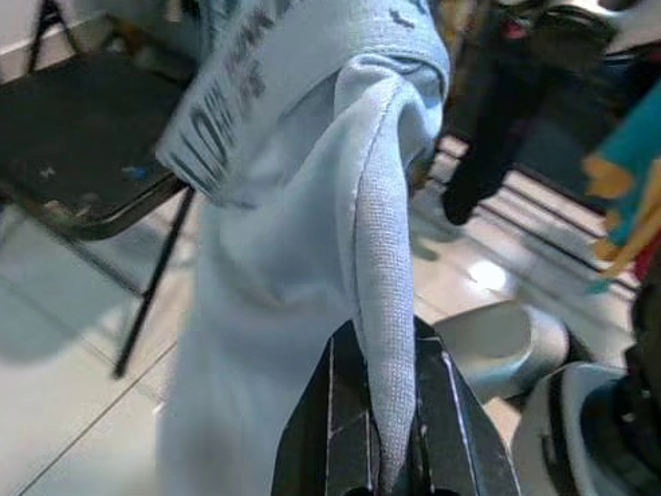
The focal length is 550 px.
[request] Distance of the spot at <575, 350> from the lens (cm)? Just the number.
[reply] 51.0
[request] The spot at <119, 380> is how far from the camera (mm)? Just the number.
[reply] 1013
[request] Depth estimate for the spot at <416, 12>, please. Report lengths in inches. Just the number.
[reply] 4.9
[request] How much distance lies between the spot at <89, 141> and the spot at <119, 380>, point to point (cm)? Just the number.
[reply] 44.0
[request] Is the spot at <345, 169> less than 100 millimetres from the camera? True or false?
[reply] True
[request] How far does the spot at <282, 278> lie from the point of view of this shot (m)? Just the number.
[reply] 0.127
